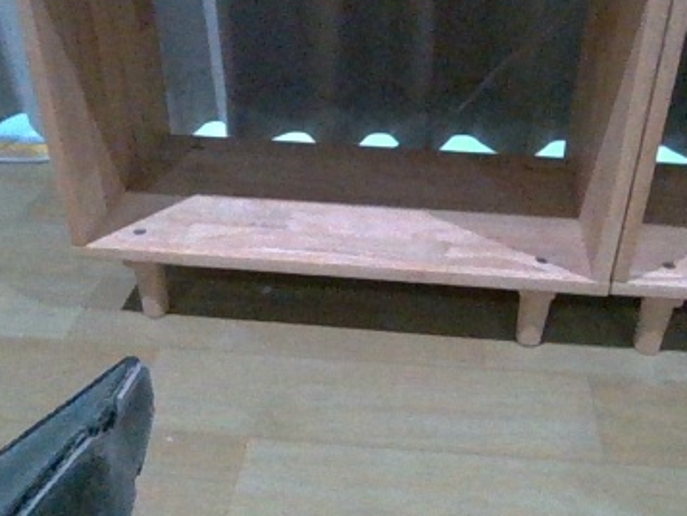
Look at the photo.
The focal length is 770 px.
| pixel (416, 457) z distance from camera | 30 inches |
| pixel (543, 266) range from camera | 33 inches |
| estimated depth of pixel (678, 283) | 31 inches |
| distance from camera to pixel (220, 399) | 33 inches |
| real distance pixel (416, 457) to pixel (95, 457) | 28 inches |
